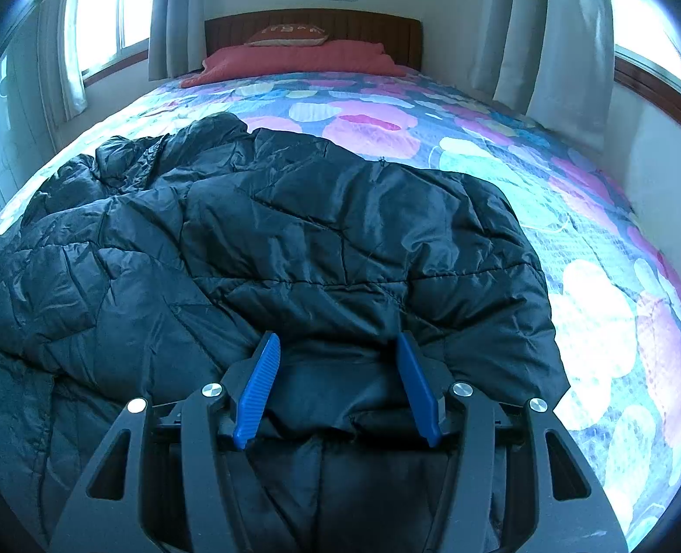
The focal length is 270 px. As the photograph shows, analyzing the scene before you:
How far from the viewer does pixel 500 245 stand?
126mm

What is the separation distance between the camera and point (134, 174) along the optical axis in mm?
176

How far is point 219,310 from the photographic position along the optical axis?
0.115m

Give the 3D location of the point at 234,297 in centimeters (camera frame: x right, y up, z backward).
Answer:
(-4.9, -1.0, -11.6)

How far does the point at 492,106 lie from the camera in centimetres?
62.5

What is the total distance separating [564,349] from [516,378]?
6.5 cm

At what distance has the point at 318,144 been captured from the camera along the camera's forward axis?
193 millimetres

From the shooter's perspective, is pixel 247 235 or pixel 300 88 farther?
pixel 300 88

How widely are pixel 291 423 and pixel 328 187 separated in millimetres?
120

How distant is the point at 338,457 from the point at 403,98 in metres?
0.634

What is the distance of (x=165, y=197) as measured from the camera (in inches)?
5.84

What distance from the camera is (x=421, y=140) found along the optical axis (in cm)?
29.2

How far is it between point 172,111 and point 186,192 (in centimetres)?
52.1

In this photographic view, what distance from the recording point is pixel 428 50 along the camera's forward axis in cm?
104.7

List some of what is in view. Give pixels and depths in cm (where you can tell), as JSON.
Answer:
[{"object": "large black quilted jacket", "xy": [294, 252], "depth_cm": 12.5}, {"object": "wooden headboard", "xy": [313, 18]}]

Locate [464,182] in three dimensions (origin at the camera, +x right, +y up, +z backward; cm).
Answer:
(8.1, 6.1, -15.4)

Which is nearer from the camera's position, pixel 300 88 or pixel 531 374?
pixel 531 374

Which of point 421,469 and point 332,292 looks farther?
point 332,292
